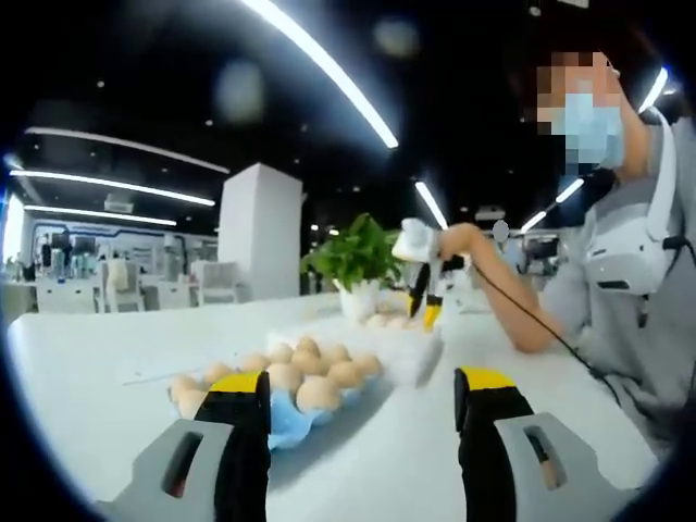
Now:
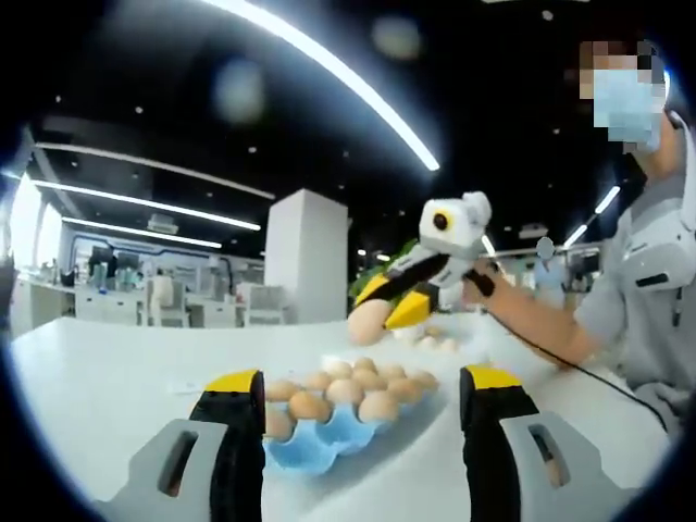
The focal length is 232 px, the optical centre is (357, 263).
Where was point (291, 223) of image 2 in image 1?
[246, 198]
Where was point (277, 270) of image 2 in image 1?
[231, 246]
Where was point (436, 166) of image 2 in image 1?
[395, 144]
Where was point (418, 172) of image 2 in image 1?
[375, 149]
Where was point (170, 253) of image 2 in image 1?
[125, 234]
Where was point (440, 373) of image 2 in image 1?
[389, 354]
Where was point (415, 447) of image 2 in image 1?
[363, 437]
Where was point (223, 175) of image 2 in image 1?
[179, 150]
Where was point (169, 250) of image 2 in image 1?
[124, 231]
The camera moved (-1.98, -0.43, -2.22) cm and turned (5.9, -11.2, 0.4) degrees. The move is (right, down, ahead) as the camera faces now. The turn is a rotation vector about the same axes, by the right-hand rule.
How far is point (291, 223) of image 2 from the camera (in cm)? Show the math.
Match in image 1: (246, 198)
Lens distortion: too large to triangulate
Depth by eye ≈ 370.2 cm
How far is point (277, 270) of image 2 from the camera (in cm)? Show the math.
Match in image 1: (231, 246)
Lens distortion: too large to triangulate
Depth by eye ≈ 382.2 cm
